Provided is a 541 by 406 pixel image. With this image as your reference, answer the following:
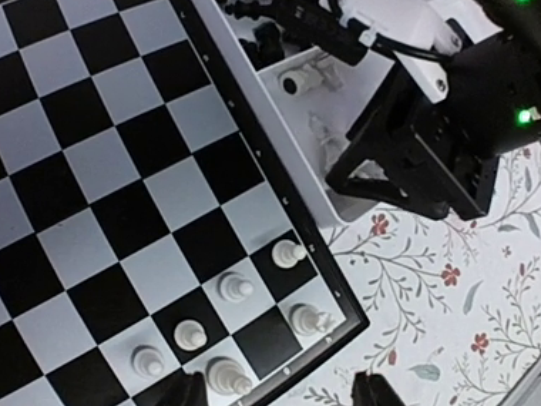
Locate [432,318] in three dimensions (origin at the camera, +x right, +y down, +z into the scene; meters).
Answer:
(0.114, 0.084, 0.328)

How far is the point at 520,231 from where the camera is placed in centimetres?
38.0

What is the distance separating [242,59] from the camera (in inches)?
10.76

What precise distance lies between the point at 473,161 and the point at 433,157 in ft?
0.111

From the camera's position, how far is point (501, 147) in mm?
214

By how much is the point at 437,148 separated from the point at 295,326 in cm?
12.5

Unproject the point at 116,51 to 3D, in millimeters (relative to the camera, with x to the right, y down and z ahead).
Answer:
(-88, -83, 255)

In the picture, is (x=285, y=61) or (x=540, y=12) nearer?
(x=540, y=12)

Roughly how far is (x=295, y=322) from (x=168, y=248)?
0.081 m

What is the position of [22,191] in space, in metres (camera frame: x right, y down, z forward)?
(-0.125, -0.003, 0.224)

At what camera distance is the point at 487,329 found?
34.7 centimetres

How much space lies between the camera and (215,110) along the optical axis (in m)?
0.273

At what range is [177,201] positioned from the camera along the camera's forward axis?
0.838ft

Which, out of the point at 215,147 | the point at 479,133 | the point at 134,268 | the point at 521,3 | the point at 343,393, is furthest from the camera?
the point at 343,393

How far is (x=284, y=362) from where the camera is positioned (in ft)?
0.865

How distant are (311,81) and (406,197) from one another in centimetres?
10.5

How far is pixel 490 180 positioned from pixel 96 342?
215mm

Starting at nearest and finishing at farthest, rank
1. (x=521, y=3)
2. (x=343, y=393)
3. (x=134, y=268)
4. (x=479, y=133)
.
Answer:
(x=521, y=3)
(x=479, y=133)
(x=134, y=268)
(x=343, y=393)

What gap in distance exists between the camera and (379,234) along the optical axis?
1.056 feet

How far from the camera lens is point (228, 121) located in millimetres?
275

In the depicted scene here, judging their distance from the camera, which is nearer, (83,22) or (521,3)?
(521,3)

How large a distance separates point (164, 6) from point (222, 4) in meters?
0.045

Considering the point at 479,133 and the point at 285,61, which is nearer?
the point at 479,133
